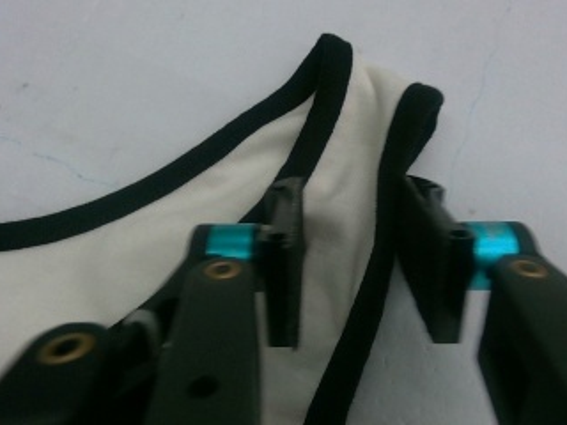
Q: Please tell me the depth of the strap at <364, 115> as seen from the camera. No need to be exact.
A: Seen from the camera, the strap at <364, 115> lies at a depth of 12 centimetres.
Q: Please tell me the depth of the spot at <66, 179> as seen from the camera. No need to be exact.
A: Seen from the camera, the spot at <66, 179> lies at a depth of 13 centimetres.
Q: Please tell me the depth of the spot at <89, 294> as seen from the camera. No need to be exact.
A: Seen from the camera, the spot at <89, 294> lies at a depth of 11 centimetres.
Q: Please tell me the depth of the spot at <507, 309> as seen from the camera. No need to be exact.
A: Seen from the camera, the spot at <507, 309> lies at a depth of 6 centimetres.
